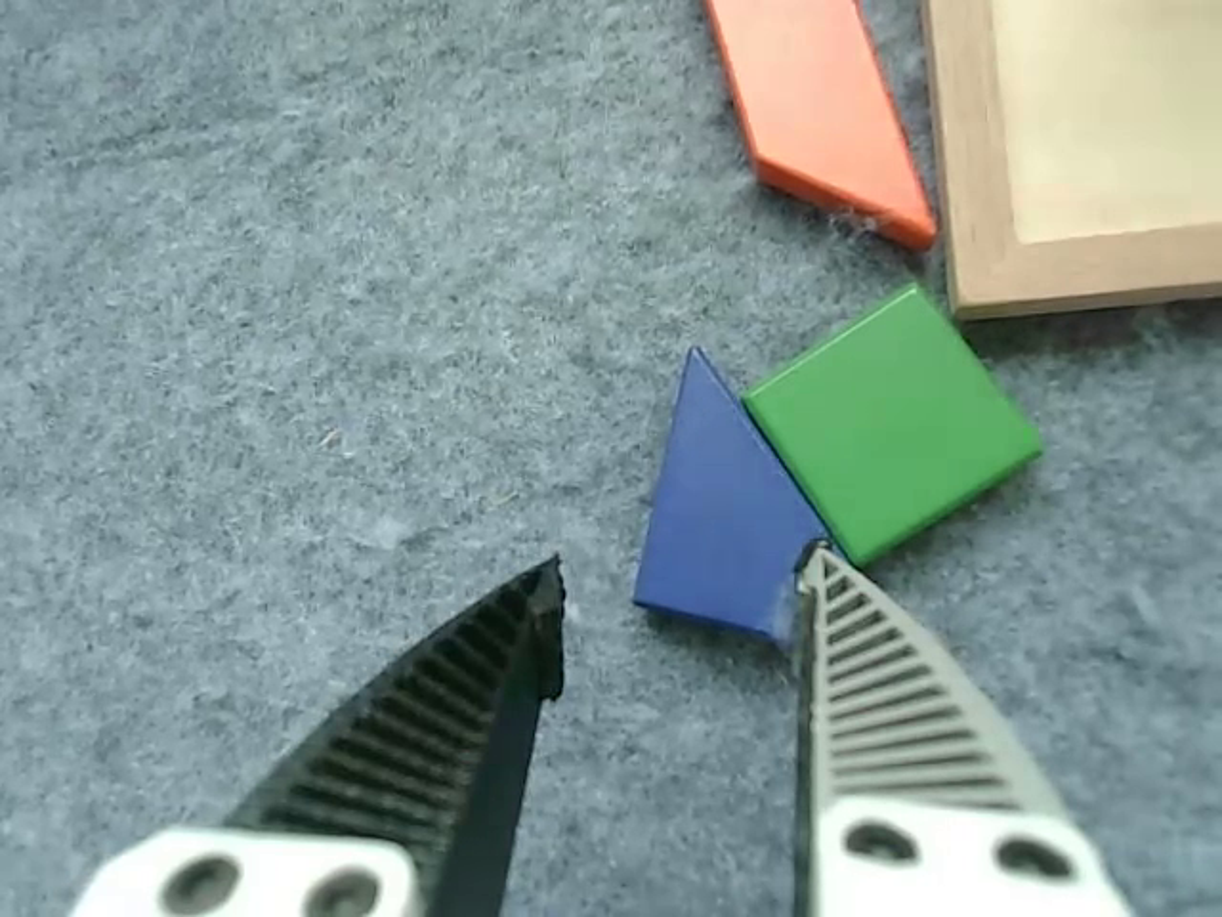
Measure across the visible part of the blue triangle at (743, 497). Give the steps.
Physical span ~ 2.7 cm
Edges: (659, 478), (815, 514)
Span in the image = sqrt((815 - 659)**2 + (514 - 478)**2) = 160 px
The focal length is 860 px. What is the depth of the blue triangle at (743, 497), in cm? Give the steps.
Distance = focal length * physical span / span in the image = 860 * 2.7 / 160 = 14.5 cm
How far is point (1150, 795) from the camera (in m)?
0.132
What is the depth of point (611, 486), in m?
0.160
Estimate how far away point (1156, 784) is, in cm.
13.2
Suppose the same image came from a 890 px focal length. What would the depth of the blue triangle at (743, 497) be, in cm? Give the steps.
Distance = focal length * physical span / span in the image = 890 * 2.7 / 160 = 15.0 cm
